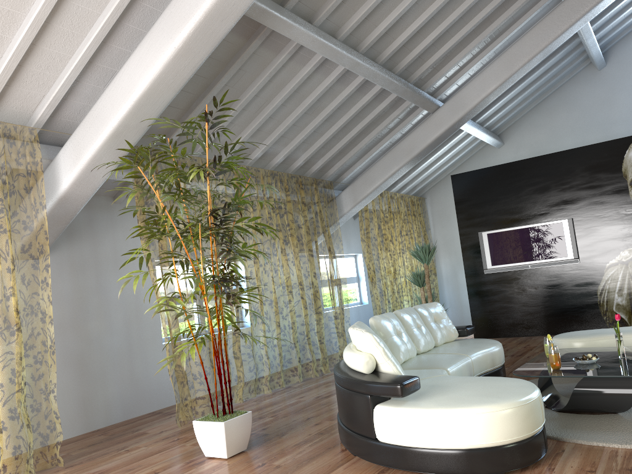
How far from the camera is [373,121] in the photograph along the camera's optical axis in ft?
23.7

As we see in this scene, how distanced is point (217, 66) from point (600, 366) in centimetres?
389

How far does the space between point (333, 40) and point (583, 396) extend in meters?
3.63

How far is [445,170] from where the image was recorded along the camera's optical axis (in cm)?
1034

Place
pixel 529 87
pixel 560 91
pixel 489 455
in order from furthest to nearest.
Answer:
pixel 560 91 → pixel 529 87 → pixel 489 455

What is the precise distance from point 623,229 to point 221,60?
229 inches

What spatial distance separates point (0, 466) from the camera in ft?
22.7

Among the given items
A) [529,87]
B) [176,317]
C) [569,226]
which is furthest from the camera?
[529,87]

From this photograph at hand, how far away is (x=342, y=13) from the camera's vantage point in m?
5.07

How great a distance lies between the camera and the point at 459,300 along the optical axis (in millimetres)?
10350

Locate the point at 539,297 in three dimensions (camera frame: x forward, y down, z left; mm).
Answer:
(7986, 878, -3264)

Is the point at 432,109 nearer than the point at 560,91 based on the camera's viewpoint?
Yes

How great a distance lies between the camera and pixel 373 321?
4.48 metres

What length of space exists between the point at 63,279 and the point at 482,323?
6.01 meters

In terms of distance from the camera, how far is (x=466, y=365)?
449 centimetres

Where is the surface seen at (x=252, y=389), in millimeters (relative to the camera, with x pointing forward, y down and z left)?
(9027, 2519, 1043)

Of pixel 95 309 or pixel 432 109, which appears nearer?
pixel 95 309

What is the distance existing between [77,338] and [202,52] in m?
3.03

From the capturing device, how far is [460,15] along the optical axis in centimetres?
595

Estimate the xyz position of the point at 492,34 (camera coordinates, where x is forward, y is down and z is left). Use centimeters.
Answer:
(679, -251, -219)

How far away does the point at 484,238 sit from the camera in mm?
8383

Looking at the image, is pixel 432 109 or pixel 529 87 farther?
pixel 529 87

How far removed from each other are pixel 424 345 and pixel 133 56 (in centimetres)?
333
